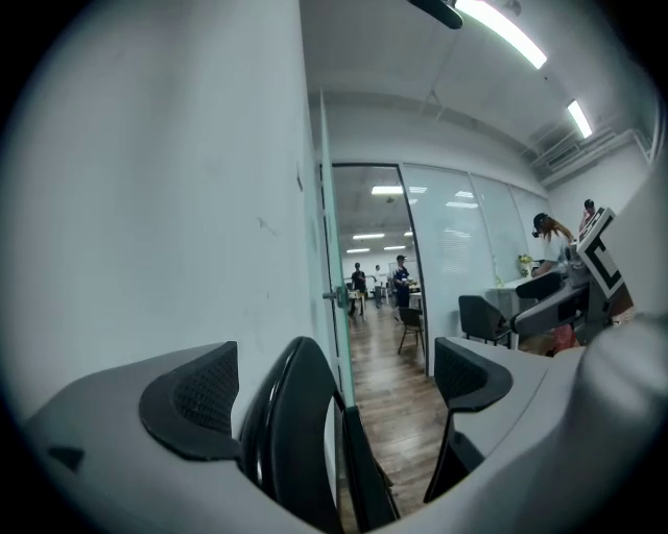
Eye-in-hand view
line length the spot at pixel (425, 158) to the spot at pixel (461, 190) (m) ... 0.6
range to the spot at pixel (378, 239) (m) ... 4.2
the spot at pixel (461, 190) camera depth (m) ... 1.6
range to the spot at pixel (353, 330) (m) ... 3.4
the spot at pixel (425, 158) camera depth (m) ... 1.6
distant one of the spot at pixel (215, 222), the spot at pixel (456, 316) ... spot at pixel (456, 316)
true distance the spot at pixel (353, 330) to the spot at pixel (420, 250) (m) ... 2.5
